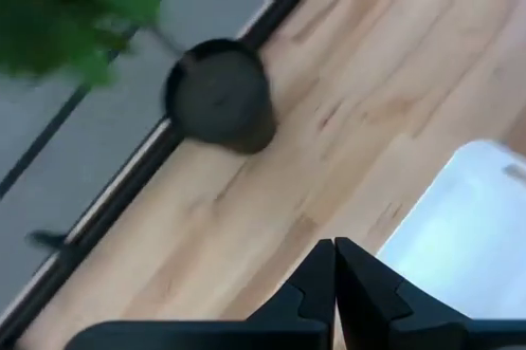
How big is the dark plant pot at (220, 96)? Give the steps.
Actual size ≈ 12.0 cm
Edges: (168, 76), (272, 106)
Size in pixels = sqrt((272 - 168)^2 + (106 - 76)^2) = 108 px
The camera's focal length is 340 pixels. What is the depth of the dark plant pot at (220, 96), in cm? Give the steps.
Depth = focal length * actual size / size in pixels = 340 * 12.0 / 108 = 37.8 cm
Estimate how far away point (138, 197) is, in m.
0.45
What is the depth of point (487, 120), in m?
0.39
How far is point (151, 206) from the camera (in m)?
0.45
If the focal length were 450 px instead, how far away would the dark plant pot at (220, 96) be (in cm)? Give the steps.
Depth = focal length * actual size / size in pixels = 450 * 12.0 / 108 = 50.0 cm
